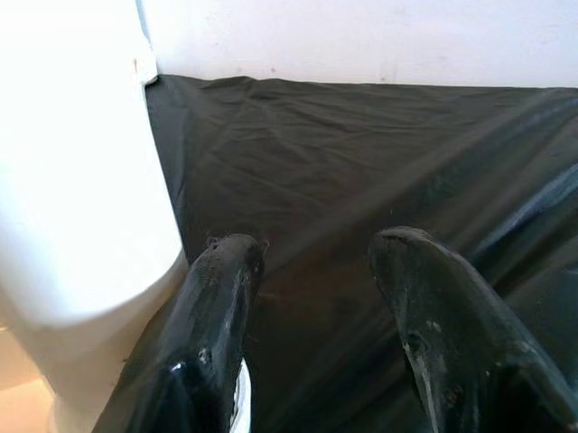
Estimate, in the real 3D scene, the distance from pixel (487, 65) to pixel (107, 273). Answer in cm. I'd say 54 cm.
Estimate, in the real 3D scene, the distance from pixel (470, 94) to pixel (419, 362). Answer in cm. I'd say 50 cm.
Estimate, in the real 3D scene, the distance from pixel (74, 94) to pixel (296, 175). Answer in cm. I'd say 27 cm.
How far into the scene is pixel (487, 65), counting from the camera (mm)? Around 476 mm.
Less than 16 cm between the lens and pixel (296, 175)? No
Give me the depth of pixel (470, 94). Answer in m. Maybe 0.48 m.
